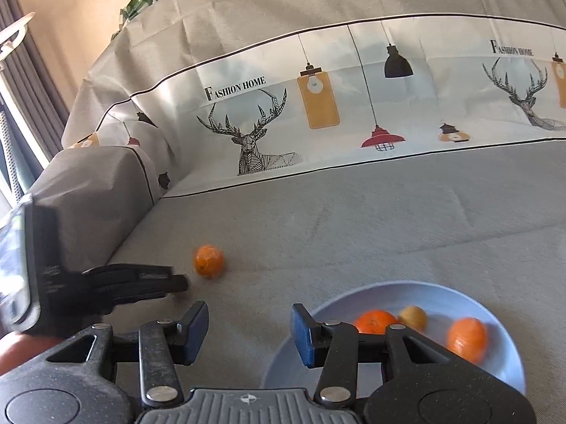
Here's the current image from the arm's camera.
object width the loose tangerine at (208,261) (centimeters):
3.9
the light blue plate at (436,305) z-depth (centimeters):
20.4
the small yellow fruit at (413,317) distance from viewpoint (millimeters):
199
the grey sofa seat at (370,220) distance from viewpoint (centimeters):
33.6
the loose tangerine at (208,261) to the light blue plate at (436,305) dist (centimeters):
24.6
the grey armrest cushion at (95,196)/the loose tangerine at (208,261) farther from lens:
grey armrest cushion
